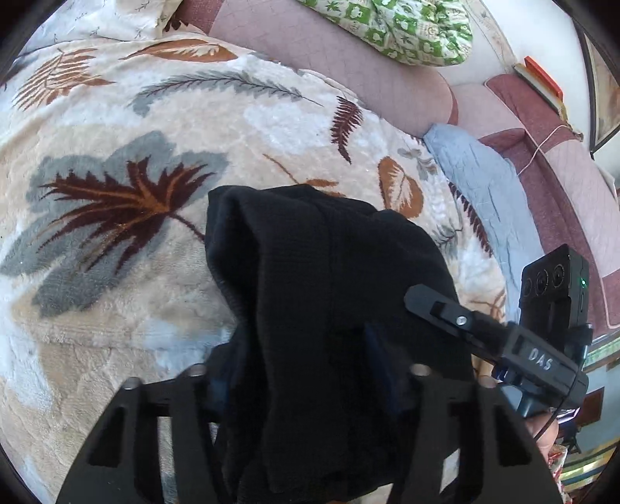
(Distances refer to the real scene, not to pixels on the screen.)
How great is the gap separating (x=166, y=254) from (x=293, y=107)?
0.775 ft

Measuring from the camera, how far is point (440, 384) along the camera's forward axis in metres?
0.065

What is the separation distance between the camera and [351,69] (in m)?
0.365

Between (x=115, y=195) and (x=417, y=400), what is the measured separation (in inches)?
7.00

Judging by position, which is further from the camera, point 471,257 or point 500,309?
point 471,257

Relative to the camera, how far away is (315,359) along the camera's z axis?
0.091 meters

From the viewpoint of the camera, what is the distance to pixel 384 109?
17.99 inches

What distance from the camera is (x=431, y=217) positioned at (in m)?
0.344

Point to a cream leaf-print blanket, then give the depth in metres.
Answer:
[116,271], 0.092 metres

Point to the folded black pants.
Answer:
[329,310]

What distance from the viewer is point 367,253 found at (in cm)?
12.6

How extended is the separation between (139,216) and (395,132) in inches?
19.98

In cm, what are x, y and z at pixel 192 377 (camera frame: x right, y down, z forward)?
(-4.1, 4.1, 7.0)

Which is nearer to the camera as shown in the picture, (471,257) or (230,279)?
(230,279)

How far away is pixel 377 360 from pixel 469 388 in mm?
41

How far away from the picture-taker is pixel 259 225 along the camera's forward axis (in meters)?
0.091

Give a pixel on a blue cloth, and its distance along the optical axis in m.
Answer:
(481, 182), 0.404 m

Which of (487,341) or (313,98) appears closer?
(487,341)

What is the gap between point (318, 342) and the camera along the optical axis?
93mm

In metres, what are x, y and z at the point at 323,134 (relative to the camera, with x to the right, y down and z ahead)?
(0.017, -0.150, 0.256)
